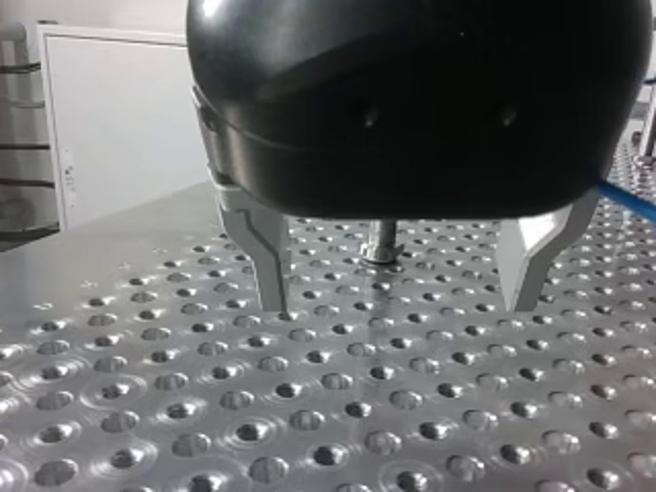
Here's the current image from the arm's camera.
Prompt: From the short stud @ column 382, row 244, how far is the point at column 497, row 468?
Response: 0.129 m

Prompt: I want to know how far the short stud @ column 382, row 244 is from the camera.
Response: 0.259 m

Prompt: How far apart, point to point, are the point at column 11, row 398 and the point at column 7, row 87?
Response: 1.920 m

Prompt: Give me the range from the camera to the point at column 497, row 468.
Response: 0.142 m

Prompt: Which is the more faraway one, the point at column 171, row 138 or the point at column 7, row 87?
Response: the point at column 7, row 87

